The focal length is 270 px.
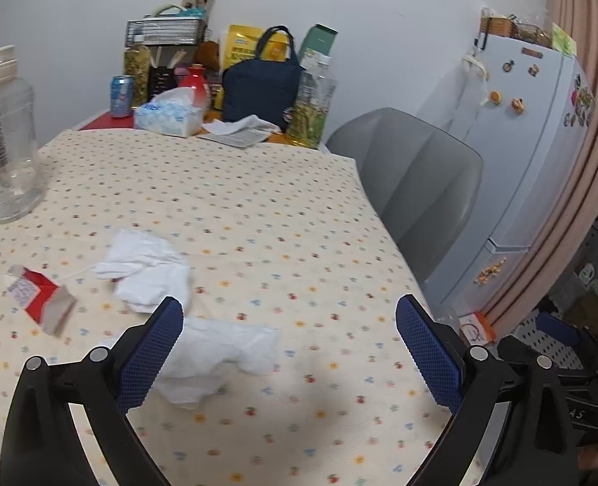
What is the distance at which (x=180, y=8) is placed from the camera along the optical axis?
556 mm

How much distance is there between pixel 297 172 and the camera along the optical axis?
0.49 meters

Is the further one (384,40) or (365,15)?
(384,40)

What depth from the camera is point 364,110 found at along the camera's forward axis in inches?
39.17

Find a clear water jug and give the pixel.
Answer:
(5, 140)

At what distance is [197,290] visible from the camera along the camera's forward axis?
0.23 meters

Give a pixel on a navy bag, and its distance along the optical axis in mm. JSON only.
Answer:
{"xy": [261, 86], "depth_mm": 577}

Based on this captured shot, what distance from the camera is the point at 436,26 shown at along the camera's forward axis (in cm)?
75.6

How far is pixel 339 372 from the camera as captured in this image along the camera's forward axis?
20.9 cm

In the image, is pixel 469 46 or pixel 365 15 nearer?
pixel 365 15

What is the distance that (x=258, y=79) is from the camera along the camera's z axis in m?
0.57

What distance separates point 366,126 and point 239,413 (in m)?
0.78

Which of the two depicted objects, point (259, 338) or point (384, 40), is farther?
point (384, 40)

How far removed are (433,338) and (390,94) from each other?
1150mm

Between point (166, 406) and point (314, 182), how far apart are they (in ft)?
1.36

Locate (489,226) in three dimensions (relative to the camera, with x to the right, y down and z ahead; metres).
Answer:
(0.782, -0.050, 0.897)

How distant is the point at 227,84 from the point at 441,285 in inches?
47.18

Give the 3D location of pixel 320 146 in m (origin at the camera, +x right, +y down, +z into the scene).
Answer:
(0.058, -0.253, 0.673)

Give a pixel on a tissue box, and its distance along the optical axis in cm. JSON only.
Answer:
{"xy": [170, 115], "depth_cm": 45.7}

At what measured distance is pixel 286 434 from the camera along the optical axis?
0.16 meters
